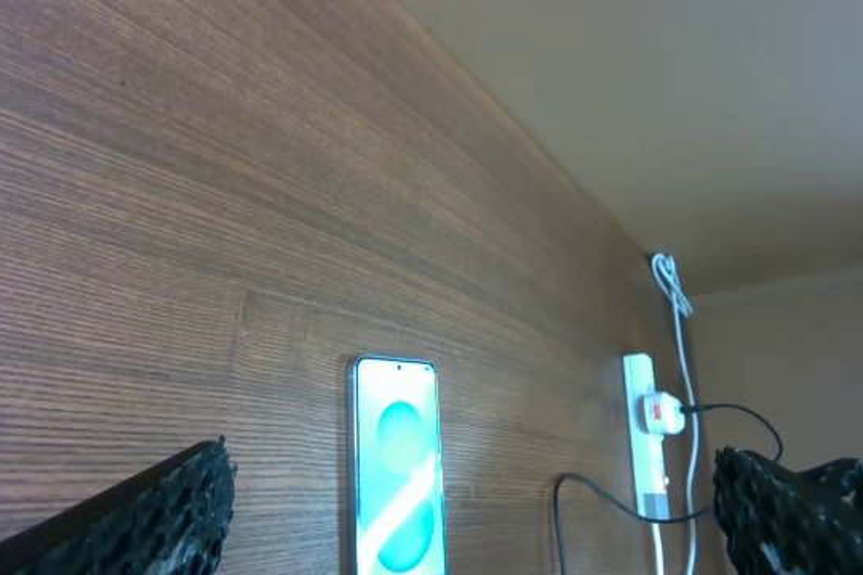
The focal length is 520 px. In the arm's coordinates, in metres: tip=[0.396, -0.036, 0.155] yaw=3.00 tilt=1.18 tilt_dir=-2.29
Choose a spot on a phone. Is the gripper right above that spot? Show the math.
Phone: pixel (395, 476)
Going straight down, the gripper lands at: (103, 493)
Offset right in the image ≈ 0.144 m
Offset up in the image ≈ 0.017 m
Image right, in the arm's axes = (cos(yaw), sin(yaw)) = (cos(3.00), sin(3.00)) = (-0.990, 0.141)
Image up, in the arm's axes = (-sin(yaw), cos(yaw)) = (-0.141, -0.990)
Move = offset right × image right + offset up × image up = 0.144 × (-0.990, 0.141) + 0.017 × (-0.141, -0.990) = (-0.145, 0.003) m
Goal = tip + move = (0.396, -0.036) + (-0.145, 0.003) = (0.251, -0.033) m
Distance to move = √((-0.145)² + 0.003²) = 0.145 m
Lined up (within 0.02 m)? 0.145 ≥ 0.02, so no
